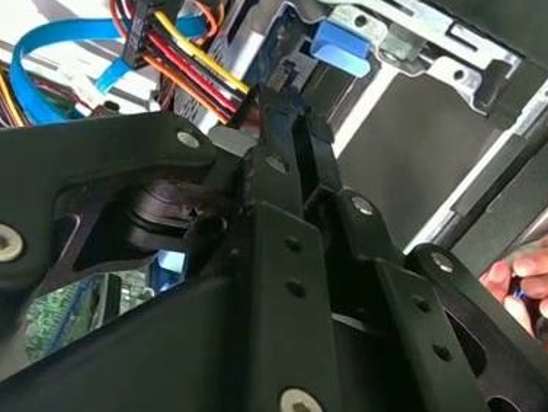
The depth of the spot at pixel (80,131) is 9.4 centimetres.
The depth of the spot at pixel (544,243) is 43.4 centimetres.
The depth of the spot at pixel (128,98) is 32.3 centimetres.
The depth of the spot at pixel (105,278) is 35.4 centimetres.
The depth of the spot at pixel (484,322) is 11.0 centimetres.
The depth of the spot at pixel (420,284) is 10.3 centimetres.
